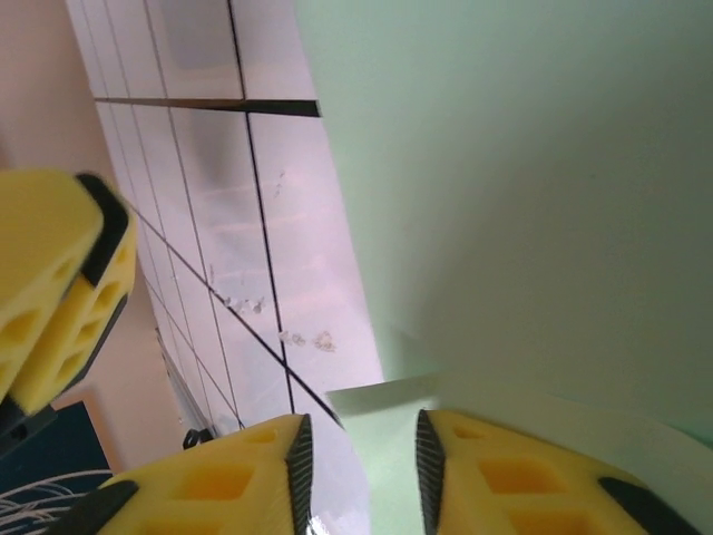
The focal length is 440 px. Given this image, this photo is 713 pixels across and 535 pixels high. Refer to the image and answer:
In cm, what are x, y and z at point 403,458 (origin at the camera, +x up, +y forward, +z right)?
(-4.9, 11.6, 1.3)

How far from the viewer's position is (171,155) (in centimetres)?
24.0

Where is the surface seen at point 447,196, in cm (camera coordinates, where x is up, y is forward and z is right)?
(1.3, 7.8, 1.6)

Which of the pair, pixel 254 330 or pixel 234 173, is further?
pixel 254 330

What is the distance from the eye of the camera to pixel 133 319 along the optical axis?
0.574 m

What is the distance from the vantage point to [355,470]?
0.494ft

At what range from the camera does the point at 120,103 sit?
325 millimetres

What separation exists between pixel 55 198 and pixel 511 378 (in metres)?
0.097

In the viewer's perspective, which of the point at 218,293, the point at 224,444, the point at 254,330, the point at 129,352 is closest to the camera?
the point at 224,444

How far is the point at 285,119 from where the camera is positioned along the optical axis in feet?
0.390

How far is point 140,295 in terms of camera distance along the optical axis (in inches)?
22.35

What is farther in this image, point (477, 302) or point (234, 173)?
point (234, 173)

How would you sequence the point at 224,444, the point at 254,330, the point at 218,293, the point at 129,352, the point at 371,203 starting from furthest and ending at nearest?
the point at 129,352 → the point at 218,293 → the point at 254,330 → the point at 371,203 → the point at 224,444

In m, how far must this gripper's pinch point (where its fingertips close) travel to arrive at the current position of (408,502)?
0.044

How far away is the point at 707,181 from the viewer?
4.6 cm

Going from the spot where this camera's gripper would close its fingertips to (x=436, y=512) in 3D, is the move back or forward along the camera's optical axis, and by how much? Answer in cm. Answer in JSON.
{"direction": "back", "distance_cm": 1.8}

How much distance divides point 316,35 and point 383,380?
8.4 cm

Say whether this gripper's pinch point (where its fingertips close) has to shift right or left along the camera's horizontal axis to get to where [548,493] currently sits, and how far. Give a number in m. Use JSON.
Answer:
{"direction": "right", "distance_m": 0.025}

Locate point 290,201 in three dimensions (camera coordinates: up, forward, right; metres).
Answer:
(0.021, 0.132, -0.020)

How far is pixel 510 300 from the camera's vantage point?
0.238 ft

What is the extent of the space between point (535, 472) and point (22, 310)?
0.097m

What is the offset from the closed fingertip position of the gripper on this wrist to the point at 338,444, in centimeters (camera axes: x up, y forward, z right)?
(-2.7, 6.4, -0.9)

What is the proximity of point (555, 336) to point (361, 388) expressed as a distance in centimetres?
6.9

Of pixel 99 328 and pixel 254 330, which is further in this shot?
pixel 254 330

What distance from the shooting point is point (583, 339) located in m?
0.064

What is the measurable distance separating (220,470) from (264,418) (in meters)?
0.175

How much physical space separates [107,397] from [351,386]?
58.9cm
